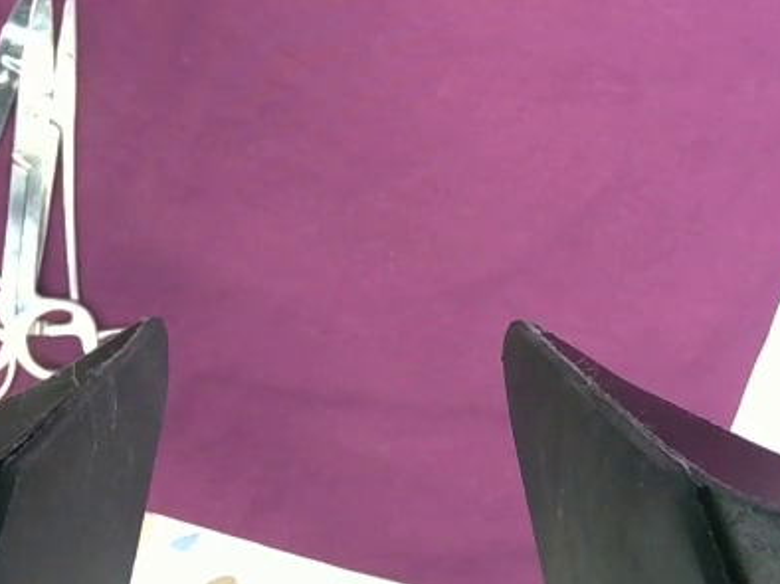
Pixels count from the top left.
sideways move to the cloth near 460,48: right by 1.7in
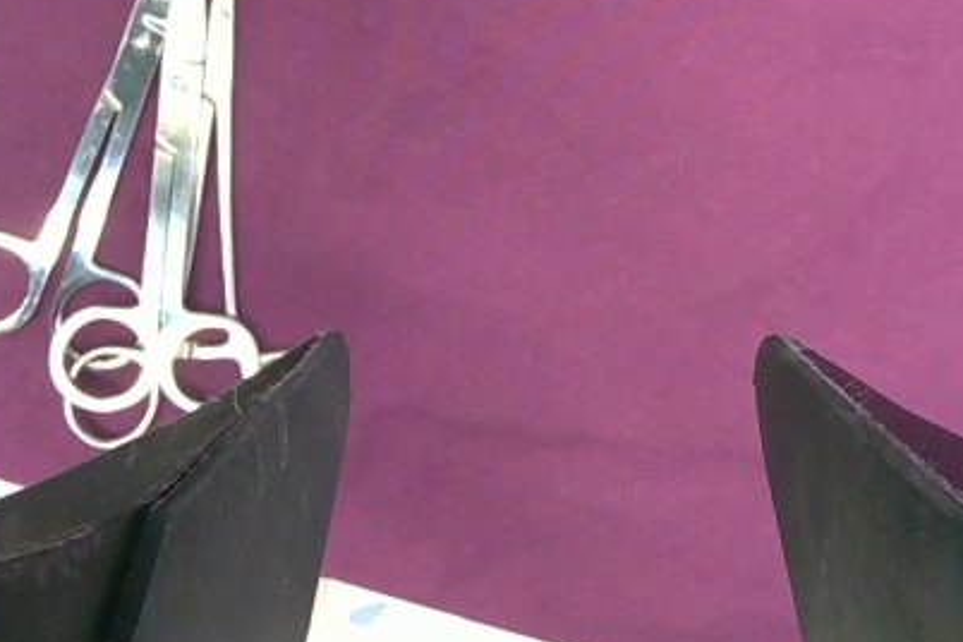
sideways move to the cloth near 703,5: right by 1.7in
